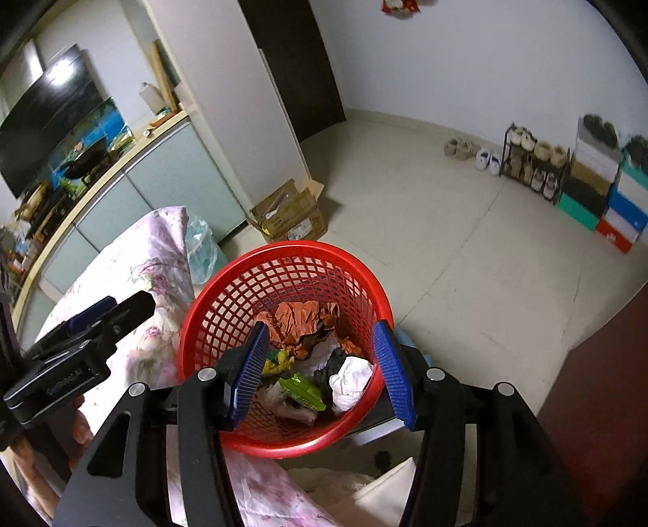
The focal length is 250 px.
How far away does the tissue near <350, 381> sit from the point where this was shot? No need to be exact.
0.24 m

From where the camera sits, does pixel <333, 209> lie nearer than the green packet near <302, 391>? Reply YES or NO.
NO

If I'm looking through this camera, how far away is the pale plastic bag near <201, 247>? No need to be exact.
1.01 m

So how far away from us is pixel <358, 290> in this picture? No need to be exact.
0.23 m

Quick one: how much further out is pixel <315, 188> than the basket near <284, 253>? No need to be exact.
0.83 m

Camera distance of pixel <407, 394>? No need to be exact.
0.07 m

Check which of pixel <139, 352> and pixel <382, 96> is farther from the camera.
pixel <382, 96>

